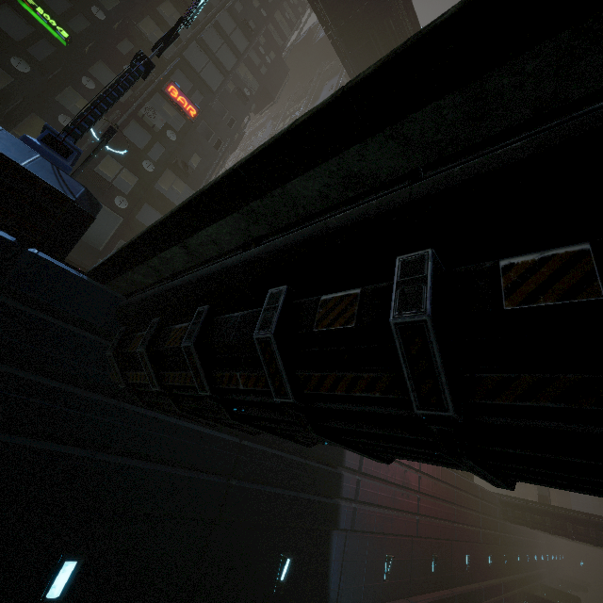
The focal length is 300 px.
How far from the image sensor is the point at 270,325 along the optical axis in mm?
2684

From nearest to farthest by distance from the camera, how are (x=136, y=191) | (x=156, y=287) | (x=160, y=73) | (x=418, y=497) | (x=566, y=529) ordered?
(x=156, y=287) < (x=418, y=497) < (x=136, y=191) < (x=160, y=73) < (x=566, y=529)

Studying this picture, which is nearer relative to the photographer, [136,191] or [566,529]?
[136,191]

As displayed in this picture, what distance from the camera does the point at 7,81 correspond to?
13.2 m

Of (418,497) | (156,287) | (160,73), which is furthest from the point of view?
(160,73)

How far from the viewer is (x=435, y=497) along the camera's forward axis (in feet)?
54.9

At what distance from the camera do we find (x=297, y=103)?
43656mm

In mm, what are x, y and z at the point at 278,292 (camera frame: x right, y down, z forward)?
(-221, -86, 2883)

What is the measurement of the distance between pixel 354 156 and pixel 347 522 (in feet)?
39.7

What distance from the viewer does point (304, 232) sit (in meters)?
2.91

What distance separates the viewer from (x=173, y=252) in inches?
181

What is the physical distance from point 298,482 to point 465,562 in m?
18.5

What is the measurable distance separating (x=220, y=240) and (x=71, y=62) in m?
20.0

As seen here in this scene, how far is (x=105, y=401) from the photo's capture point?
5707 mm

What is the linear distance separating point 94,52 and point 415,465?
29.0 metres

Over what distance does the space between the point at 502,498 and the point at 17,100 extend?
43199mm

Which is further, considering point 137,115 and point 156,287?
point 137,115

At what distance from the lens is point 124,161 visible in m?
16.4

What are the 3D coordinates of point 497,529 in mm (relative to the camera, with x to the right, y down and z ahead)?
(16605, 19233, 25484)

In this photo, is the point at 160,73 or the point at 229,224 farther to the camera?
the point at 160,73

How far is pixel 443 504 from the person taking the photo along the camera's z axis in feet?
57.0

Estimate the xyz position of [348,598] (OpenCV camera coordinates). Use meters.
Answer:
(1.60, 10.19, 10.34)

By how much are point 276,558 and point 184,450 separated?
15.0 ft
